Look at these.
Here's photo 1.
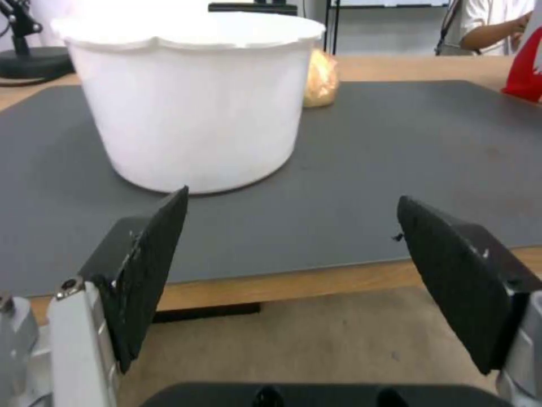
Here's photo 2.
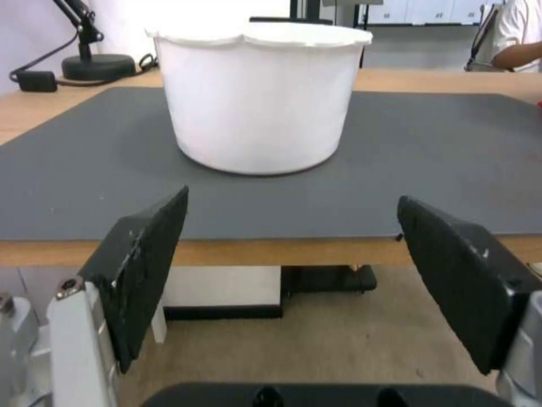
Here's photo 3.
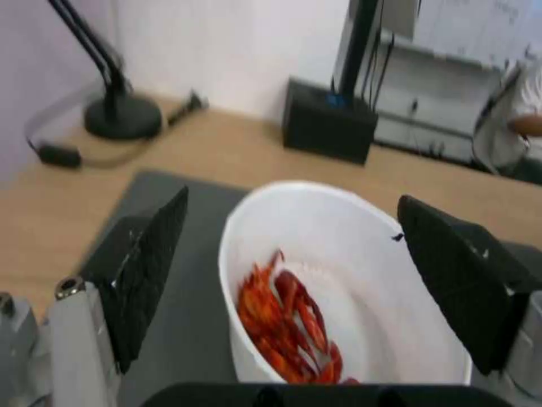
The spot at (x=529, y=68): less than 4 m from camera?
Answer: yes
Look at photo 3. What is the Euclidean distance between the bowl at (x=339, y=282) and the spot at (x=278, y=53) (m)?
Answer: 0.481
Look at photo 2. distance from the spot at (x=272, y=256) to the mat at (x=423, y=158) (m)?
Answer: 0.202
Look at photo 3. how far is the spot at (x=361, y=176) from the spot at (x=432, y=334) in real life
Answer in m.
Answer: 0.390
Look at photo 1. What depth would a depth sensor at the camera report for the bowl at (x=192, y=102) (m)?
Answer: 0.189
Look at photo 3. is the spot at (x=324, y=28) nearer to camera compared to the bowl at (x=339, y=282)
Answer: no
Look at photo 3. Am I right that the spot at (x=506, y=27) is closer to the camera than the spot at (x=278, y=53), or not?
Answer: no
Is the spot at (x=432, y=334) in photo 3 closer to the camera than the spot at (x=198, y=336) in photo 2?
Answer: yes
